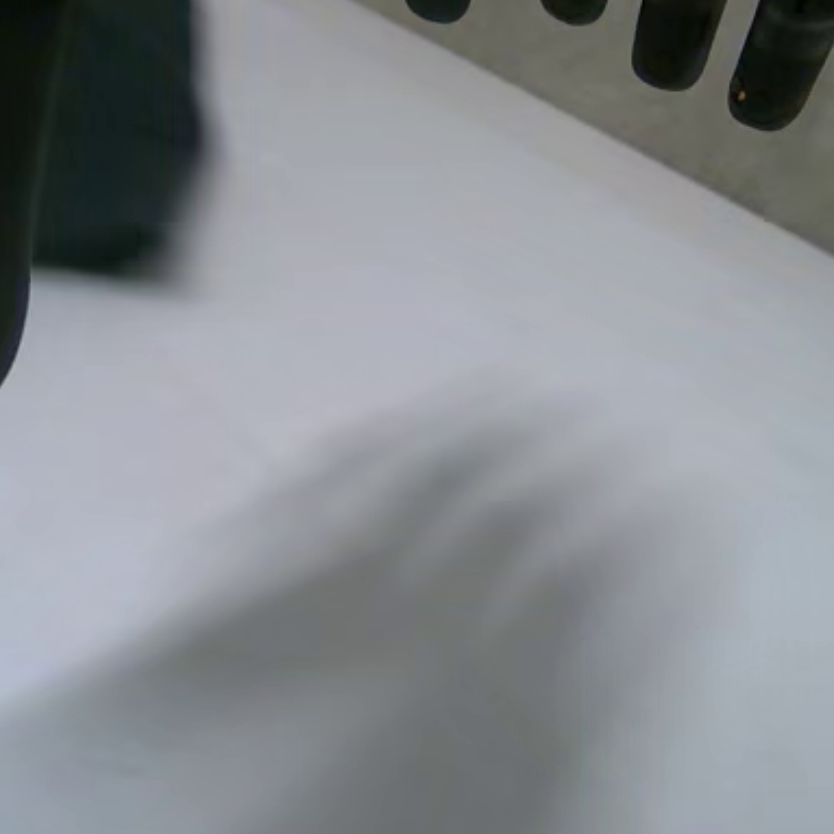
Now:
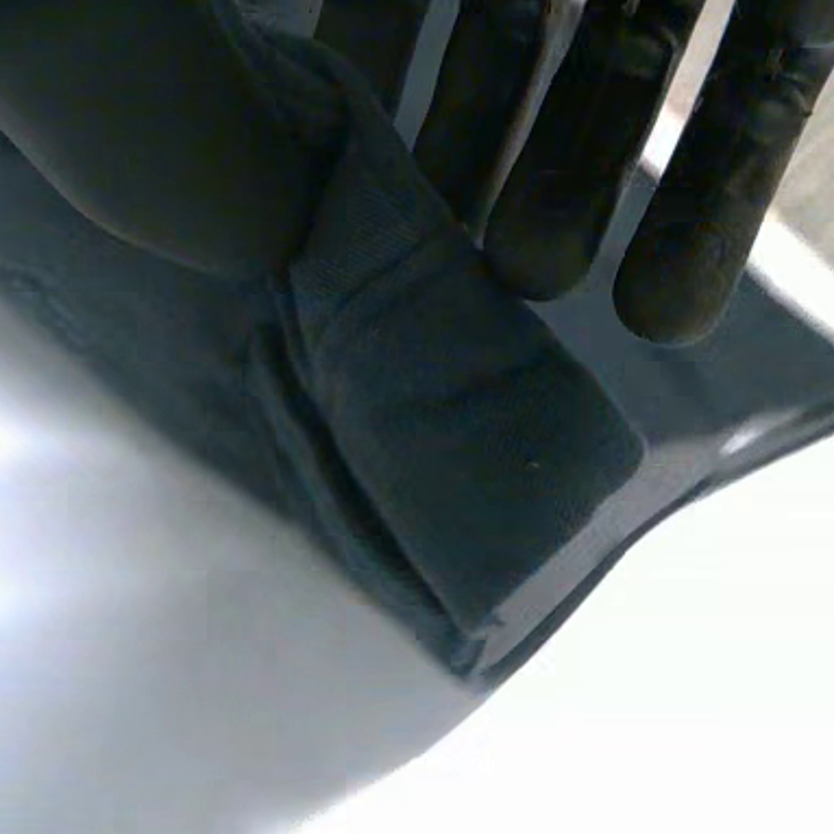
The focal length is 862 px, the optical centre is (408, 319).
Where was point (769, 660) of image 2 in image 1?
[821, 550]
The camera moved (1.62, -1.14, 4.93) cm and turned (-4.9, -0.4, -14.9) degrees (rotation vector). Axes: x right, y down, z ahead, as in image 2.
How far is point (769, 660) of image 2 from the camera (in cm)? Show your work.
Match in image 1: (821, 550)
Lens distortion: small
With the camera's turn undone = (821, 550) rotated by (4.9, 0.4, 14.9) degrees = (756, 570)
Disparity in y = 570 − 660 = -90 px
Pixels from centre = 570 − 319 = 251 px
Depth = (focal length × move down − pixels from centre × move ahead) ÷ disparity = (862 × (-1.14) − 251 × 4.93) ÷ (-90) = (-982.68 − 1237.43) ÷ (-90) = -2220.11 ÷ (-90) = 24.7 cm
